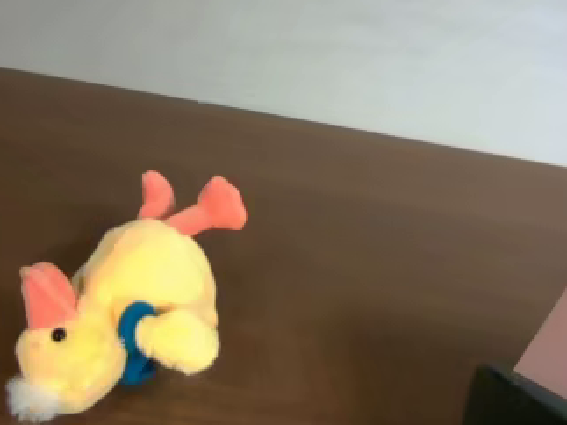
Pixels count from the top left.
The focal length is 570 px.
(1) By how much should the gripper move forward to bring its tips level with the yellow plush duck?
Solution: About 14.5cm
(2) Is the yellow plush duck on the gripper's right or left side?
Solution: Left
